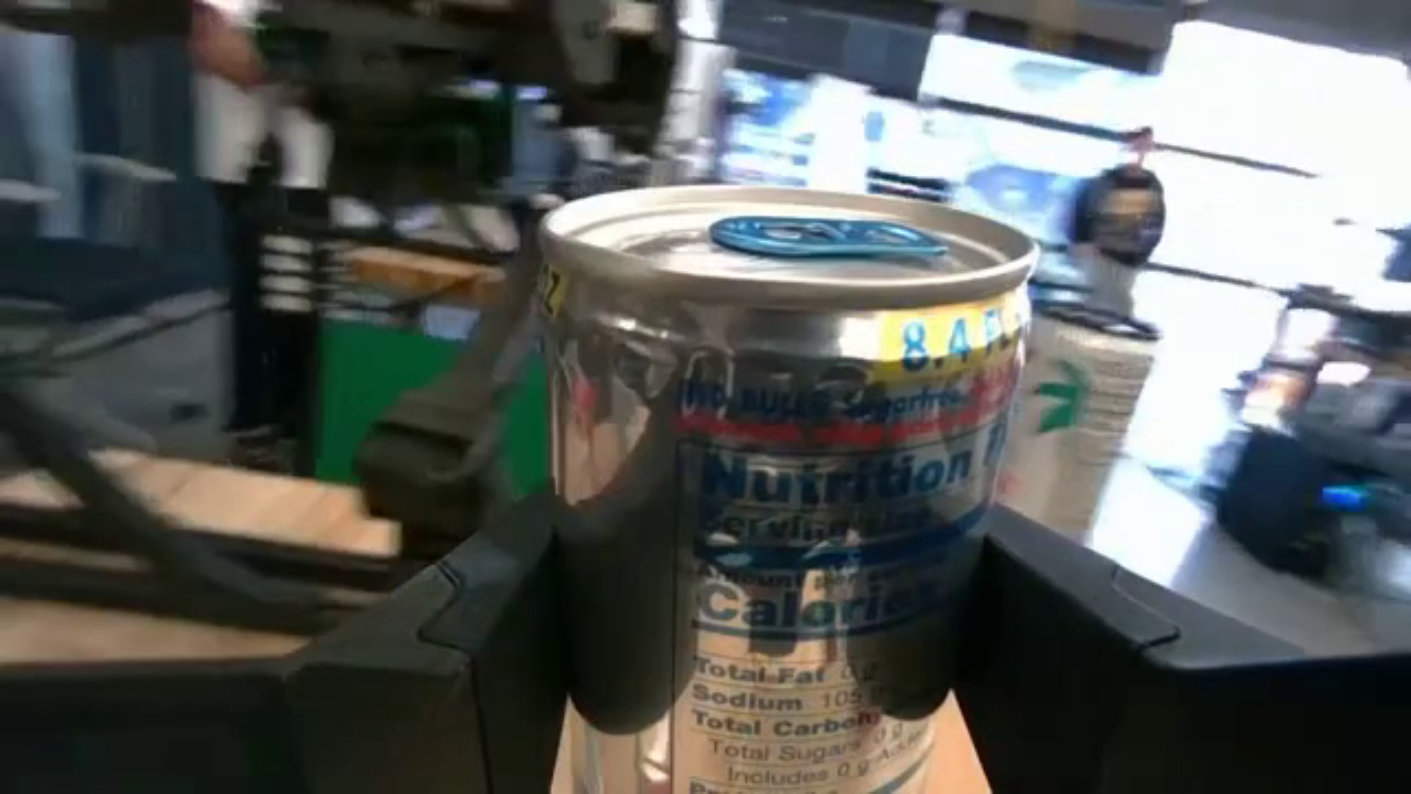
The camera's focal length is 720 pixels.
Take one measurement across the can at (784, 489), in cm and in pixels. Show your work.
Real size ≈ 4.8 cm
Edges: (556, 489), (993, 489)
Apparent size = 993 - 556 = 437 px
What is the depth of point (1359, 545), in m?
2.58
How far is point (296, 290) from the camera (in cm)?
153.0
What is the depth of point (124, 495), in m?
0.44
